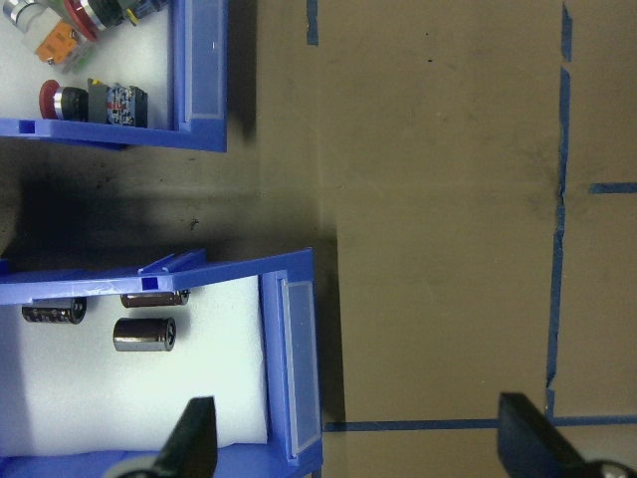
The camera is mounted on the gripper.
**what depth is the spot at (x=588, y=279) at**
45.0cm

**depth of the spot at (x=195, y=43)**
34.4cm

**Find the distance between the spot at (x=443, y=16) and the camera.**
41.8cm

